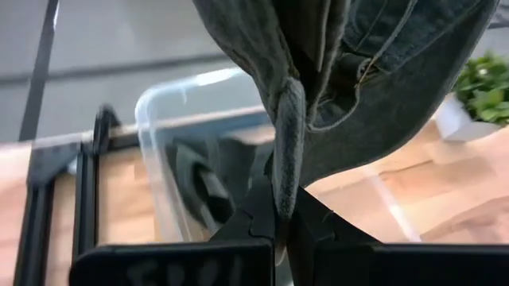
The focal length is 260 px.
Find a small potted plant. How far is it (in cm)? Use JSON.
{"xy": [471, 110], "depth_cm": 40.6}
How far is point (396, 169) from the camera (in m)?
0.42
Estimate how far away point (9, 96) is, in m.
1.46
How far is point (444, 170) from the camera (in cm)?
42.6
